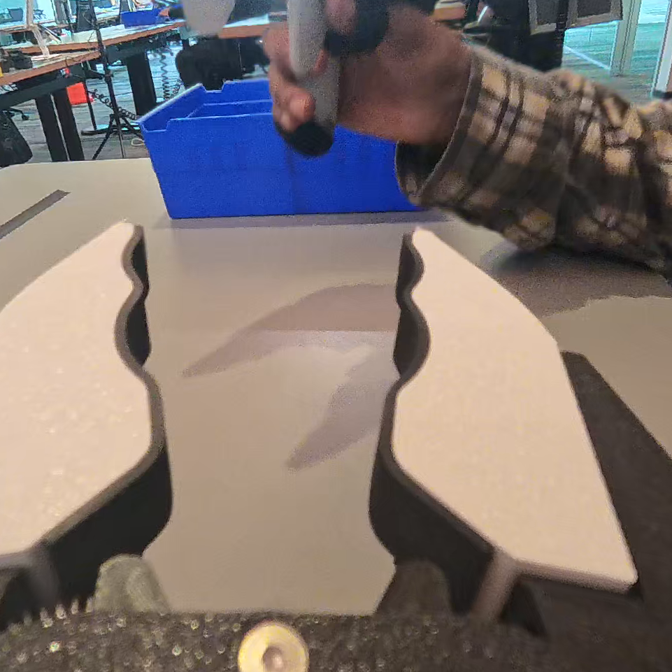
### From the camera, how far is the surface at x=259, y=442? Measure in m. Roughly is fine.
It's 0.29 meters away.

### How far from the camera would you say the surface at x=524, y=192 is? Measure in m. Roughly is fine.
0.37 meters, roughly.

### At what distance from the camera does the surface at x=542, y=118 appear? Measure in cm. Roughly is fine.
It's about 35 centimeters away.

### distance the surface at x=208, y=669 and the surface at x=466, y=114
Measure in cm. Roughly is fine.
33 centimeters or so.

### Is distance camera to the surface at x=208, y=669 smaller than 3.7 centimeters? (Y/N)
N.

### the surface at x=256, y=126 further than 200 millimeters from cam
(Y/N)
Y.

